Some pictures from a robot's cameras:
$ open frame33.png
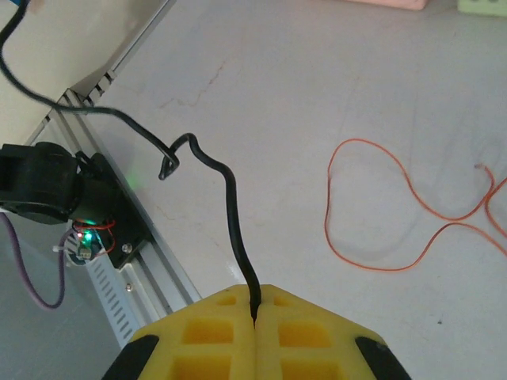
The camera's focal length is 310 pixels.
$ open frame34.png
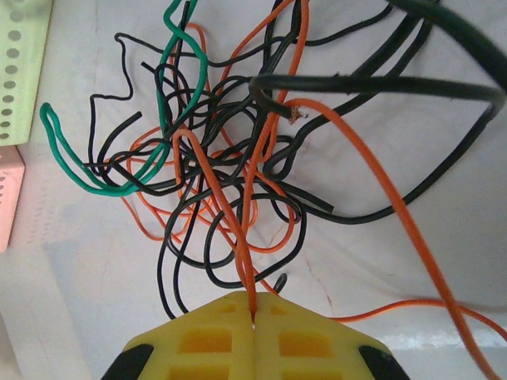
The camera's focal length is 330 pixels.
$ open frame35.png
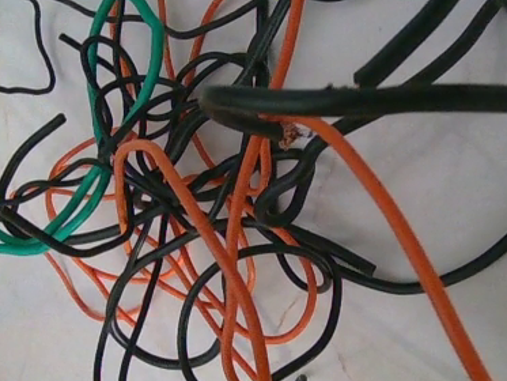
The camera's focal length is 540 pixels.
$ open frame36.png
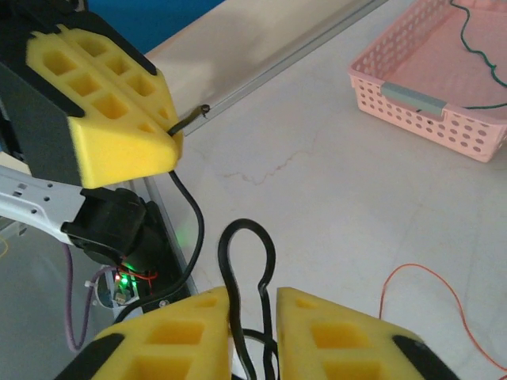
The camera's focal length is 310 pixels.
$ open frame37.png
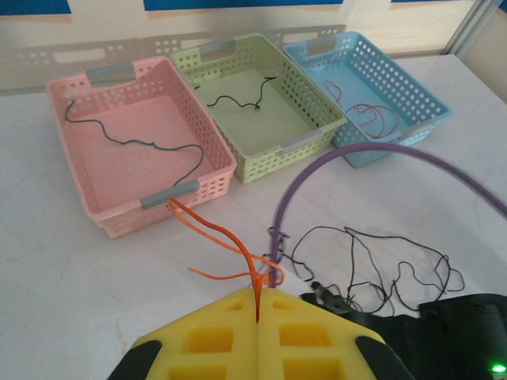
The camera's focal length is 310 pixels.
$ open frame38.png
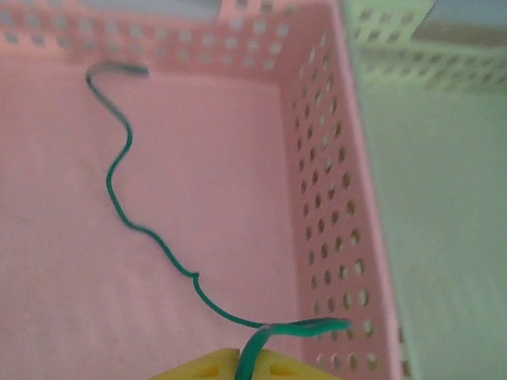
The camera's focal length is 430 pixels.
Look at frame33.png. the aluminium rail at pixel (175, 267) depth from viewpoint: 0.38 meters
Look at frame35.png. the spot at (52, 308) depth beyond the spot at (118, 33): 0.07 meters
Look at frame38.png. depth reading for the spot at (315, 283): 0.25 meters
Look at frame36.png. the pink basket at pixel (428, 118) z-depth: 0.38 meters
